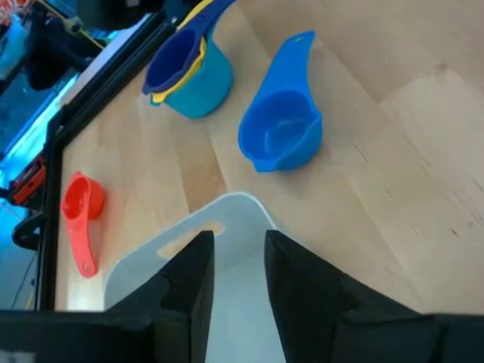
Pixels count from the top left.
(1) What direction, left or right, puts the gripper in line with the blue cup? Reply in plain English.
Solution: Pretty sure it's right.
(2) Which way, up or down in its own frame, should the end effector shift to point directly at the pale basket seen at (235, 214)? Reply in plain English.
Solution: Shift down.
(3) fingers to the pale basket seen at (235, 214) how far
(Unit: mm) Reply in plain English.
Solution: Distance is 105 millimetres.
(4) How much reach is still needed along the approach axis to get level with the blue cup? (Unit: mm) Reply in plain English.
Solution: The blue cup is 192 millimetres ahead.
